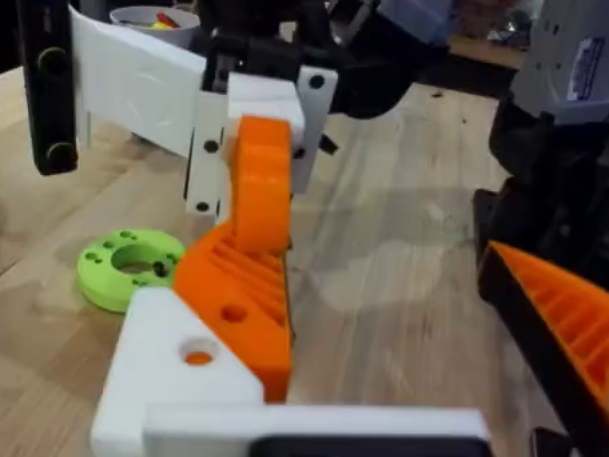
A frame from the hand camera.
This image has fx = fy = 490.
Q: delta depth the surface at <533, 365> vs the surface at <466, 434>? Don't use digits.
A: three inches
Q: delta depth the surface at <397, 326> vs the surface at <24, 404>? Don't use digits.
A: four inches
Q: delta depth the surface at <26, 356> vs the white holder at <182, 376>? Don't use digits.
A: seven inches
Q: What depth would a depth sensor at the camera report for the surface at <517, 142>? Don't use digits.
A: seventeen inches
Q: the depth at the surface at <594, 46>? Don't use digits.
A: fifteen inches
Q: How much is the distance from the white holder at <182, 376> to the surface at <26, 356>? Don't use digits.
A: nine inches
